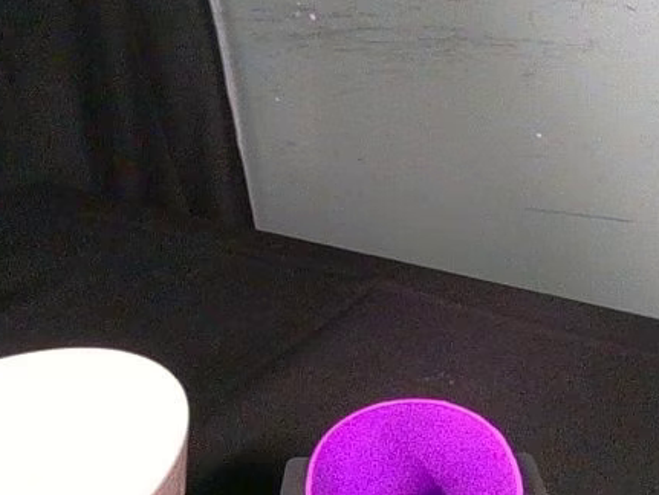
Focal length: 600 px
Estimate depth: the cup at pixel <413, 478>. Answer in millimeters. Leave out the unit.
165
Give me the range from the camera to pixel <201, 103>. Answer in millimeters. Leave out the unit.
920
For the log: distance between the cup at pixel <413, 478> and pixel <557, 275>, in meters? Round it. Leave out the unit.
0.62
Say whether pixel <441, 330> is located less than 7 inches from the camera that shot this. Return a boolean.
false
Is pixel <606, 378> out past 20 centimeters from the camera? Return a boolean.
true
